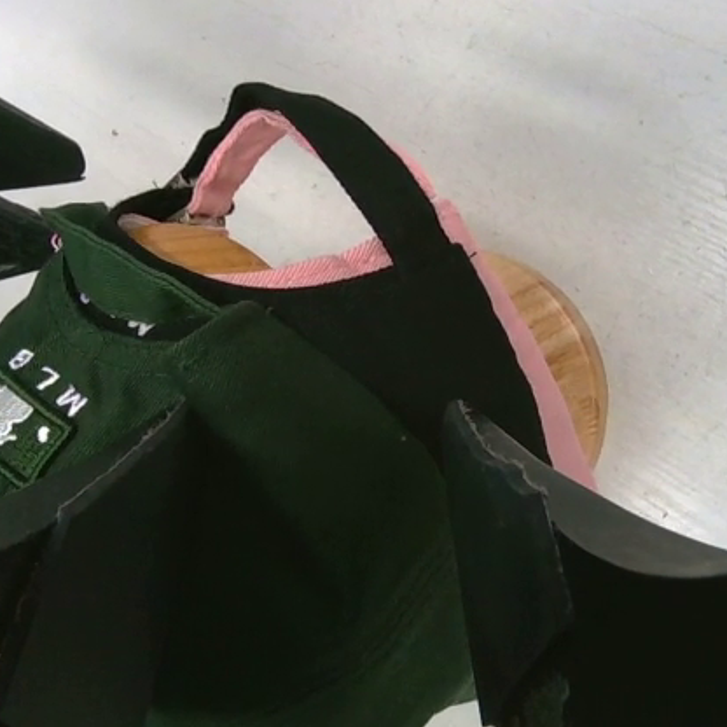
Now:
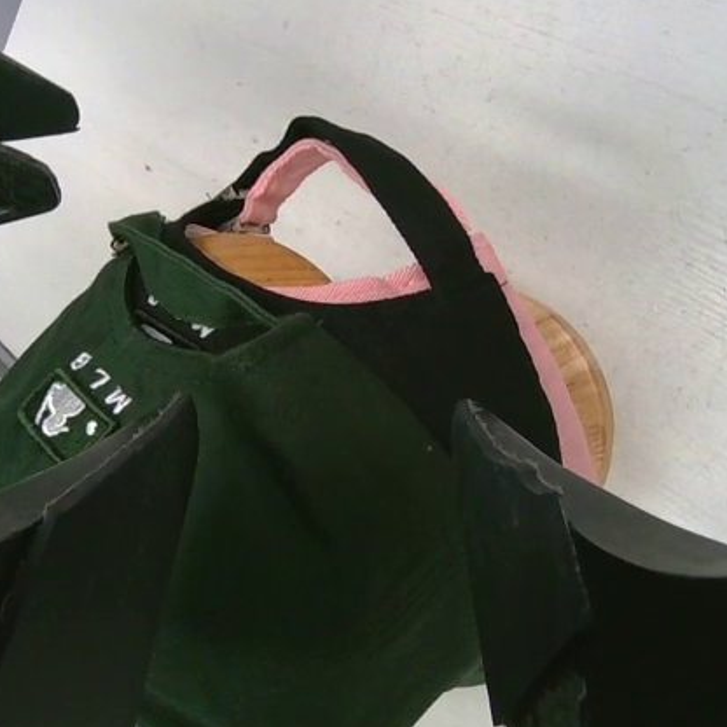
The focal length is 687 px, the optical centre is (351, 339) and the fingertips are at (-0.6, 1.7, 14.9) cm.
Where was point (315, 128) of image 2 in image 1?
[262, 96]
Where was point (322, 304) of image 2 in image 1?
[272, 290]
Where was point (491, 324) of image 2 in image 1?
[461, 299]
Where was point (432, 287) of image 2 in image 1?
[394, 263]
